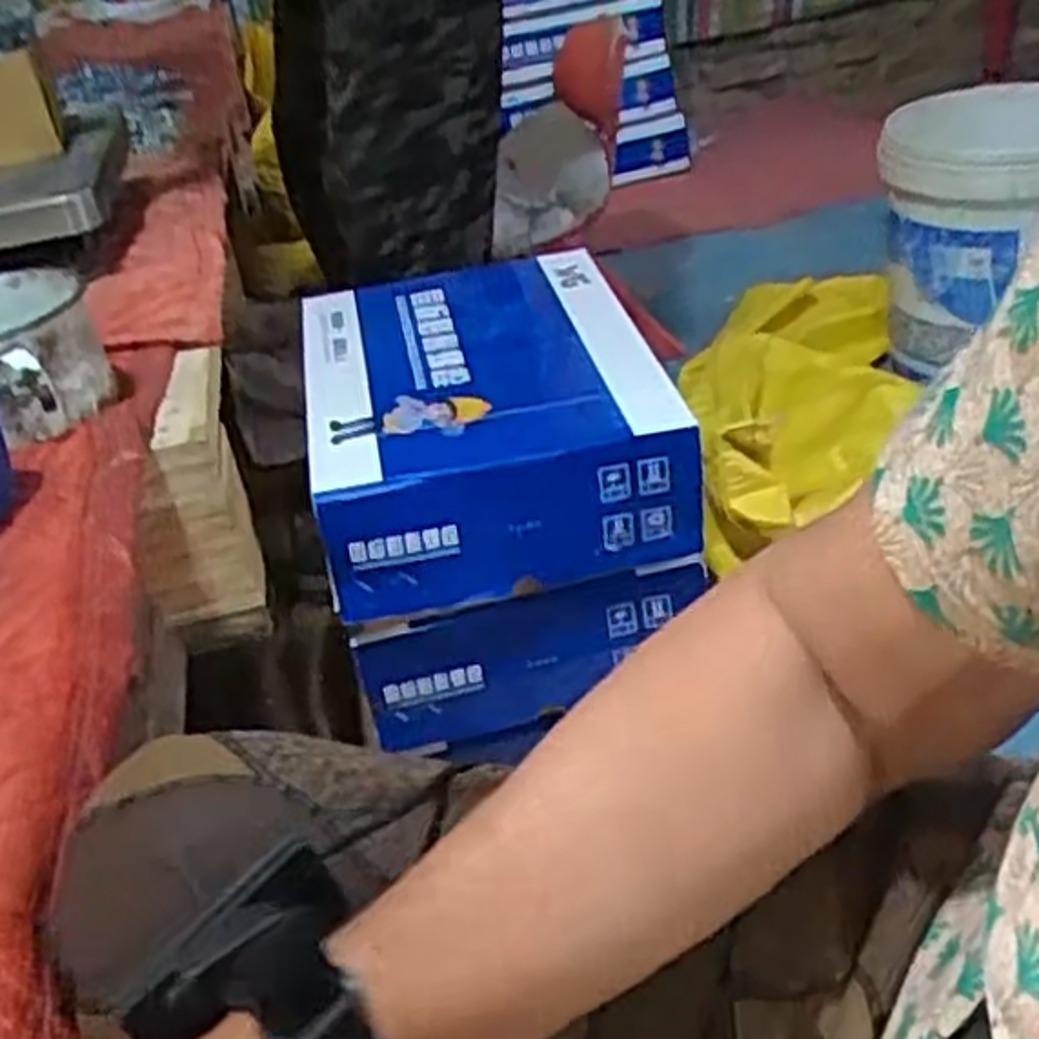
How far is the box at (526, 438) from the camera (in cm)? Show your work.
Opposite edges: (310, 496), (698, 425)
True size ≈ 34.7 cm
Size in pixels = √((698 − 310)² + (496 − 425)²) = 394 px
Focal length ≈ 1160 px
Distance from the camera = focal length × true size / size in pixels = 1160 × 34.7 / 394 = 102.2 cm
